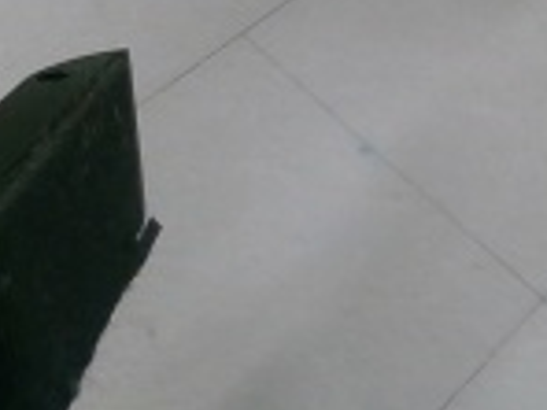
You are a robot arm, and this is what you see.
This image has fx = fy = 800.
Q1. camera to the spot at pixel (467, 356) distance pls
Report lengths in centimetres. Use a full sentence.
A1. The spot at pixel (467, 356) appears at a camera distance of 15.0cm.

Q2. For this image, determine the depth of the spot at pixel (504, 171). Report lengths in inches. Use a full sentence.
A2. Relative to the camera, the spot at pixel (504, 171) sits at a depth of 6.7in.

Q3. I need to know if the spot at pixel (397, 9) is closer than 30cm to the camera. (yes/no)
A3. Yes.

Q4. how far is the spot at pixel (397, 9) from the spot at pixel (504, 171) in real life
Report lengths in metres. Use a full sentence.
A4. The vector from the spot at pixel (504, 171) to the spot at pixel (397, 9) has a length of 0.050m.

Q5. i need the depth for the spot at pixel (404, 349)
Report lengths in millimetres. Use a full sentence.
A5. The spot at pixel (404, 349) sits 151mm from the camera.

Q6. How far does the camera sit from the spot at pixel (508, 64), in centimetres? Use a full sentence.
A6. Along the camera's viewing axis, the spot at pixel (508, 64) is 18.3cm out.

